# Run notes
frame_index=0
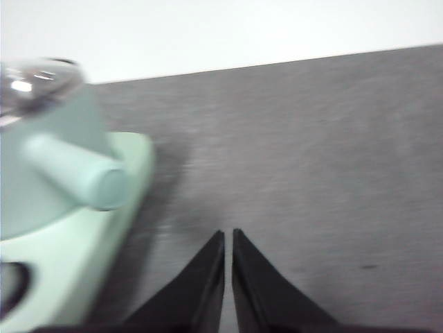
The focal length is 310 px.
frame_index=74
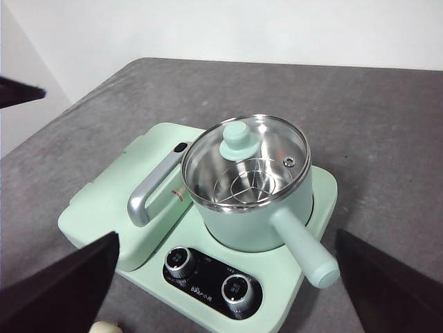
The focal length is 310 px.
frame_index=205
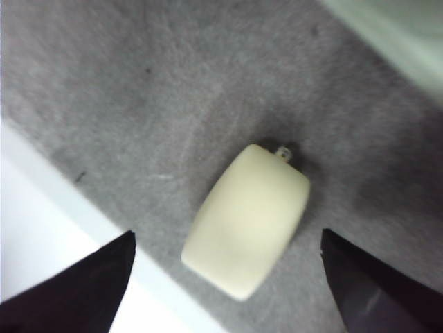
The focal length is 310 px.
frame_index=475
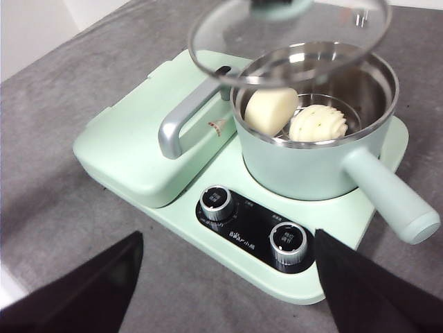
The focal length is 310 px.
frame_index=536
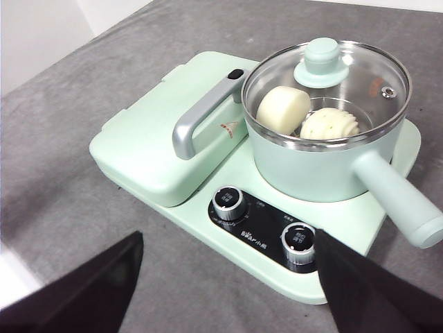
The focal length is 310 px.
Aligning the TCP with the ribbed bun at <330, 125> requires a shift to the right.
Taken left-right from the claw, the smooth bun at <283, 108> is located 59 mm right.
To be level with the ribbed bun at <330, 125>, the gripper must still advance 199 mm.
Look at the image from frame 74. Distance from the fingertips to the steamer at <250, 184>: 267 mm.
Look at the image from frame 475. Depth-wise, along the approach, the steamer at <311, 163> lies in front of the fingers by 156 mm.
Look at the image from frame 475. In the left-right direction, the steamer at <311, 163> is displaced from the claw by 75 mm right.
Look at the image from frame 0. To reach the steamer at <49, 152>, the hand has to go left.
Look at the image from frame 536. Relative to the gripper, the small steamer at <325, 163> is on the right.
